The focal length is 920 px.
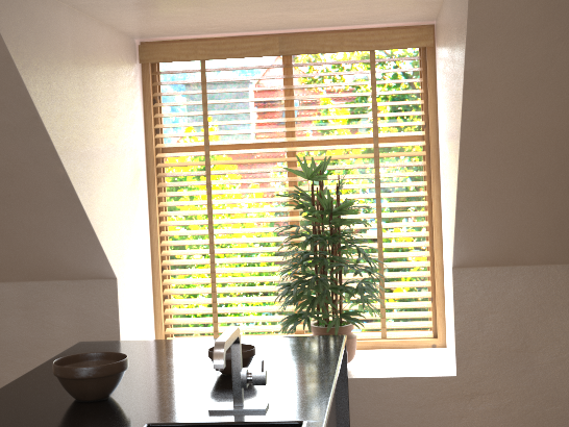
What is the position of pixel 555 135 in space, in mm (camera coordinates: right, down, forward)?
(945, -270, 3207)

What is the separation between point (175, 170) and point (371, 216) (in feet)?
3.36

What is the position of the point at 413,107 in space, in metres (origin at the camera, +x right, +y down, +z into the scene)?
(0.63, -0.52, 4.54)

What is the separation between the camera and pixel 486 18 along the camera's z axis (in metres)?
2.79

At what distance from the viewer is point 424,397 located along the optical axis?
394 centimetres

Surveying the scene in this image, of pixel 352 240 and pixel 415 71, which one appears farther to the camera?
pixel 415 71

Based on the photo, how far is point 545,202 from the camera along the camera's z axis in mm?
3514

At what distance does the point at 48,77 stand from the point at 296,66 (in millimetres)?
1482

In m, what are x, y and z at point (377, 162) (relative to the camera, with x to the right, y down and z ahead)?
(0.45, -0.24, 4.45)

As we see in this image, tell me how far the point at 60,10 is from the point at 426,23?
1793mm

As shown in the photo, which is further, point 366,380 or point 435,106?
point 435,106

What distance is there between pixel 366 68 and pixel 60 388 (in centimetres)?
247

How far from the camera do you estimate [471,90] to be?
9.97 ft

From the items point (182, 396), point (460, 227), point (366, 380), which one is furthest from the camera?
point (366, 380)

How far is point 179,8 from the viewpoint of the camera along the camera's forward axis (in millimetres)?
3716

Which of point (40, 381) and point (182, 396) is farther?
point (40, 381)

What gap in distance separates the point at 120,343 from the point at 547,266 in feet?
5.84

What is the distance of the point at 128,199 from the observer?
14.1 feet

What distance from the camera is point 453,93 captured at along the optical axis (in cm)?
342

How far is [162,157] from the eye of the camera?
14.9 ft

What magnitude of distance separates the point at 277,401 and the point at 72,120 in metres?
1.61

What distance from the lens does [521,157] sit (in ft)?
10.8

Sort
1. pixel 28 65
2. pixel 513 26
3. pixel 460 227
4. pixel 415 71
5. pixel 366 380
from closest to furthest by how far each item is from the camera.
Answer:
pixel 513 26, pixel 28 65, pixel 460 227, pixel 366 380, pixel 415 71
